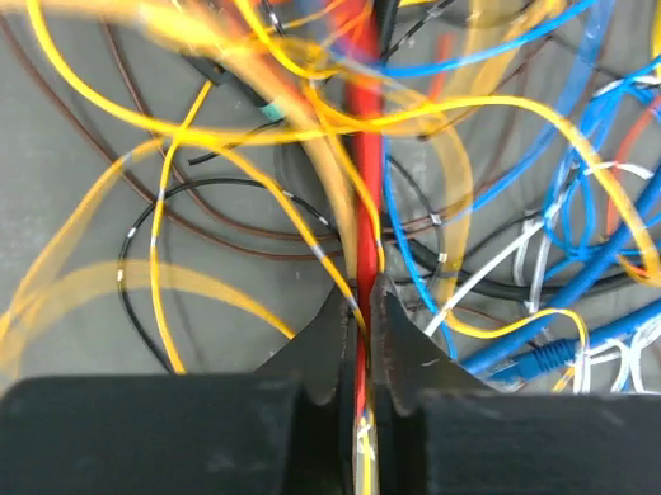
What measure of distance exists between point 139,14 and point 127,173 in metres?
0.041

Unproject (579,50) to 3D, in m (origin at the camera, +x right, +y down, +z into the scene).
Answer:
(0.086, -0.069, 0.163)

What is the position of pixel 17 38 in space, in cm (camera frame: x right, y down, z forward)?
(-7.5, -5.0, 12.1)

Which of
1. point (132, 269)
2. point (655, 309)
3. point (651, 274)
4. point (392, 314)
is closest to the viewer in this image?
point (392, 314)

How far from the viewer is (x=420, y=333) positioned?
99 mm

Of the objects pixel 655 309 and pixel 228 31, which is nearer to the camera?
pixel 228 31

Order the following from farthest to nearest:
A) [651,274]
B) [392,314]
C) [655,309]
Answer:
[651,274]
[655,309]
[392,314]

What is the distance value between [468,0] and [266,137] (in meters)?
0.075

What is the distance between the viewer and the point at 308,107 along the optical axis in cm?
13.6

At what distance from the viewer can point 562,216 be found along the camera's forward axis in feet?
0.595

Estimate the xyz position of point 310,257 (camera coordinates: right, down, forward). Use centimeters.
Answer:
(-0.6, 0.3, 15.8)

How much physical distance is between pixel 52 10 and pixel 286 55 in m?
0.056

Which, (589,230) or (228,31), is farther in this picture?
(589,230)

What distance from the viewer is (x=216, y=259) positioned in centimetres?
15.0

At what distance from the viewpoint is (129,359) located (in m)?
0.151

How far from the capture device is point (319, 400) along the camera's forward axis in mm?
44

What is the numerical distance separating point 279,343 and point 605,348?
0.142 meters

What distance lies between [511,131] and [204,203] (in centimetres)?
10.4

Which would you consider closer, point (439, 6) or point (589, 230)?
point (439, 6)

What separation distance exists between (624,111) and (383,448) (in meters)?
0.179

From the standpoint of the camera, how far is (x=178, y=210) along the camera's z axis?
14.3 centimetres

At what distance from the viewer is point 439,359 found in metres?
0.086

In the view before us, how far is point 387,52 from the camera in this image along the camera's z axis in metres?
0.141
